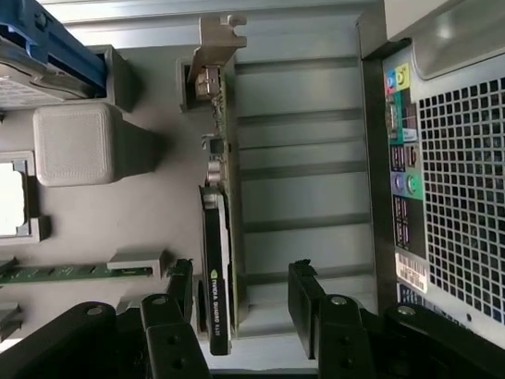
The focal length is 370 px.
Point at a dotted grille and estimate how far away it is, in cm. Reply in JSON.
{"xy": [469, 124], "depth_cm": 17.5}
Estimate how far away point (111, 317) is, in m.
0.096
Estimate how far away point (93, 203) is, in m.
0.266
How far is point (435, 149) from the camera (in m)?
0.203
